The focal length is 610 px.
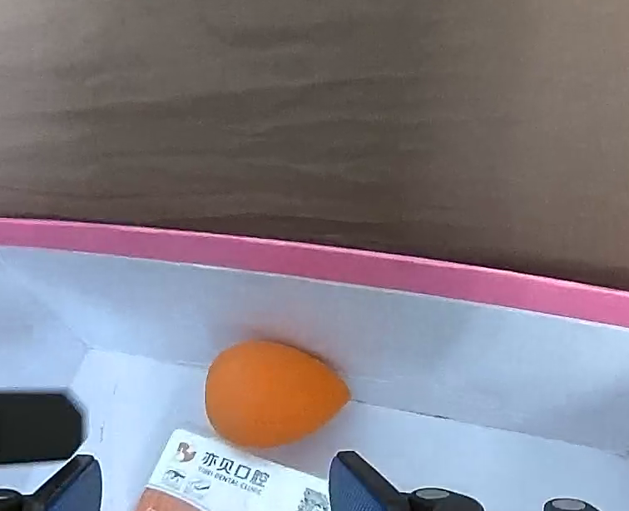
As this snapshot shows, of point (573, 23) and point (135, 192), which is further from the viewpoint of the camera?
point (135, 192)

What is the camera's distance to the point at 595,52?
13.5 centimetres

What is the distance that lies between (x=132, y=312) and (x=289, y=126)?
0.107 meters

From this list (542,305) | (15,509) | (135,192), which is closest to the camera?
(15,509)

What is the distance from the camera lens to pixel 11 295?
9.24 inches

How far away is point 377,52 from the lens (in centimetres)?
15.8

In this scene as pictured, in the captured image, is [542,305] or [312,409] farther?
[312,409]

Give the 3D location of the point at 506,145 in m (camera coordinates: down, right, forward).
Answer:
(-0.031, 0.053, 0.163)

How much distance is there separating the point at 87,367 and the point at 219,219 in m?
0.125

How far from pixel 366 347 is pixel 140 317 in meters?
0.094

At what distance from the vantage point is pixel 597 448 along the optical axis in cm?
21.5

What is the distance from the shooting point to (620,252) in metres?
0.164

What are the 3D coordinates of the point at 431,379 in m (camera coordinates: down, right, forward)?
(0.042, 0.041, 0.211)

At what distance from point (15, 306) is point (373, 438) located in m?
0.158

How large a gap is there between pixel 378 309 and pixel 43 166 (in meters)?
0.126

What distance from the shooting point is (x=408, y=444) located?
23.4 centimetres

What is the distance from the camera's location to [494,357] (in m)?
0.185

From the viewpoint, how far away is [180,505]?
0.675ft

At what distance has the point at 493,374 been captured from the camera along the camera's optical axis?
0.193 metres

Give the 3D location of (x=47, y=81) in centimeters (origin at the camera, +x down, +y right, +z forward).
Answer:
(-5.9, -8.5, 18.5)

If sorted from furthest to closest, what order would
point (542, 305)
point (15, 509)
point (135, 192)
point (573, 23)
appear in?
point (135, 192)
point (542, 305)
point (573, 23)
point (15, 509)

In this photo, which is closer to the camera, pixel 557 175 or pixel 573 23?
pixel 573 23

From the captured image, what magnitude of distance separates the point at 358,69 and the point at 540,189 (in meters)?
0.060
